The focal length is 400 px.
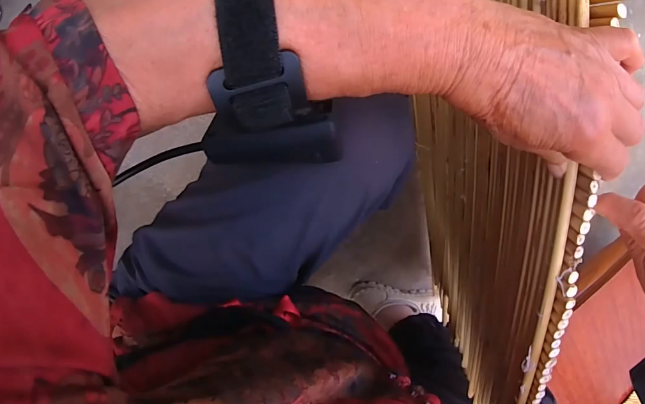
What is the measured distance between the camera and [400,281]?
789mm

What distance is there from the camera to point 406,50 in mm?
145

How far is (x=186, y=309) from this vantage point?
1.012 ft

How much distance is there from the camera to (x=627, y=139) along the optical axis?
0.528ft

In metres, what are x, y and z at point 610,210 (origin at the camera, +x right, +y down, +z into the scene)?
(0.181, 0.012, 0.203)

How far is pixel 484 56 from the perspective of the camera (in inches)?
5.78

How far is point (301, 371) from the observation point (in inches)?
7.08

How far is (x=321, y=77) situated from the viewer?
0.14m

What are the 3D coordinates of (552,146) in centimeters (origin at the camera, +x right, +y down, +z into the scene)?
(10.6, -2.4, 15.9)

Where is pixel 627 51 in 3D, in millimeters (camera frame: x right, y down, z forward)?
(159, -76, 150)

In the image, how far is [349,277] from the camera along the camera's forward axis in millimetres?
772

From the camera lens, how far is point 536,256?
247 millimetres
